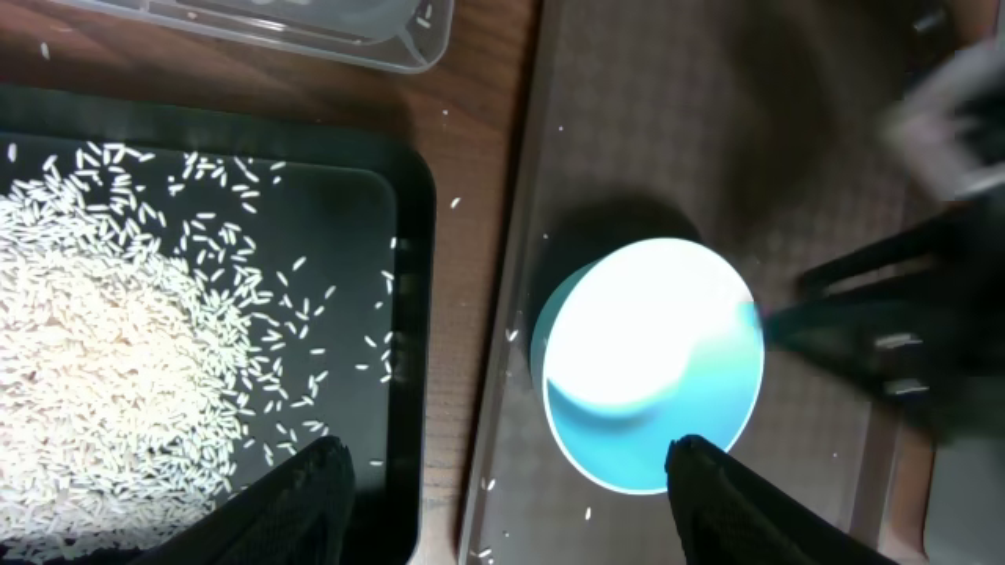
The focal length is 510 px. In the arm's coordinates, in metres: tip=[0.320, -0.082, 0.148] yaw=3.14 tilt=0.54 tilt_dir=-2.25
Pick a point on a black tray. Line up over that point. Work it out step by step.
Black tray: at (405, 314)
Where the gripper would land: (389, 340)
Offset right in the picture ~ 0.007 m
Offset up in the picture ~ 0.013 m
Picture right, in the arm's axes = (cos(yaw), sin(yaw)) = (cos(3.14), sin(3.14)) = (-1.000, 0.002)
Picture up, in the arm's axes = (-sin(yaw), cos(yaw)) = (-0.002, -1.000)
Move = offset right * picture right + offset up * picture up = 0.007 * (-1.000, 0.002) + 0.013 * (-0.002, -1.000) = (-0.007, -0.013) m
Goal = tip + move = (0.320, -0.082) + (-0.007, -0.013) = (0.313, -0.095) m
Distance to move = sqrt((-0.007)**2 + (-0.013)**2) = 0.015 m
Lined up already (within 0.02 m)? 0.015 < 0.02, so yes
